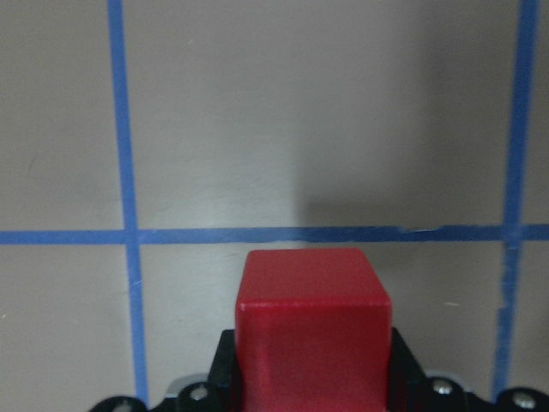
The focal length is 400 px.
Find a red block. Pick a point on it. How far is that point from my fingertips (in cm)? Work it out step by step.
Where the fingertips would meet: pixel (307, 350), depth ≈ 16.0 cm
Red block: pixel (313, 306), depth ≈ 13.0 cm
Ahead = object depth − fingertip depth = 13.0 − 16.0 = -3.0 cm
Right of the fingertips ≈ 0.0 cm
Down from the fingertips ≈ -2.5 cm
Total distance = √(ahead² + right² + down²) = √((-3.0)² + 0.0² + (-2.5)²) = 3.9 cm
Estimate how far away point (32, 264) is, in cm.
28.2
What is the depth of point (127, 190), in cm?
26.3
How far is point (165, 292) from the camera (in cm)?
27.1
